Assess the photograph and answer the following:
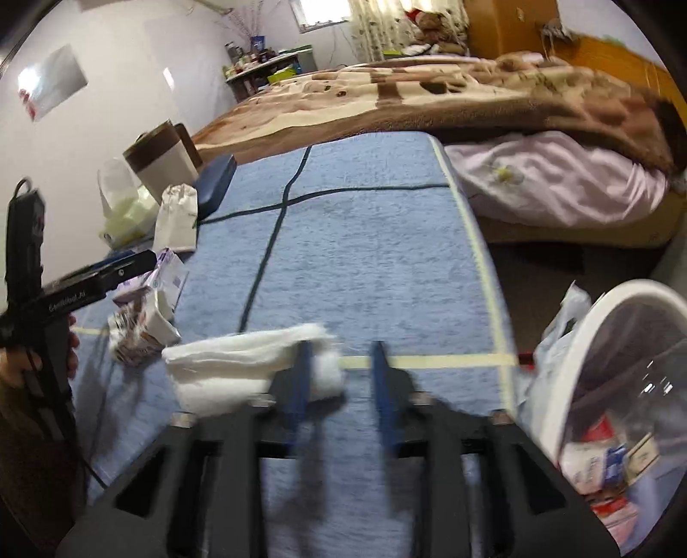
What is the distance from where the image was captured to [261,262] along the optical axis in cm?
20.8

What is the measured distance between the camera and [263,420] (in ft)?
0.236

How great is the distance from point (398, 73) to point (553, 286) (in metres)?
0.900

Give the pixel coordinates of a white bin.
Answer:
[614, 326]

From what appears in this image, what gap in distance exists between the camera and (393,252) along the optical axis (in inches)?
6.93

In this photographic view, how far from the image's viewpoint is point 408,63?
0.975m

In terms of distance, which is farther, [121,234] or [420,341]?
[121,234]

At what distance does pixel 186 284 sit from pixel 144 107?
5.553 feet

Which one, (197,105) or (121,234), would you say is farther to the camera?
(197,105)

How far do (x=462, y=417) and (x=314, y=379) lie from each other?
0.068 meters

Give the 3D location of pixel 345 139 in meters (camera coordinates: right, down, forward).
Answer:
(0.012, -0.192, 0.314)

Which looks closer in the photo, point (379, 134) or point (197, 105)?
point (379, 134)

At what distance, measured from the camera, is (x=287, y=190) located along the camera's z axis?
0.864 ft

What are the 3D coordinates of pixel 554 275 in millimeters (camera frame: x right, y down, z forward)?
(632, -26, 577)

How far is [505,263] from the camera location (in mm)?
630

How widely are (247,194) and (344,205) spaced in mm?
134

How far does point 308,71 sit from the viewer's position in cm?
170.3

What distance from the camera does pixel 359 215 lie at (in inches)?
8.16
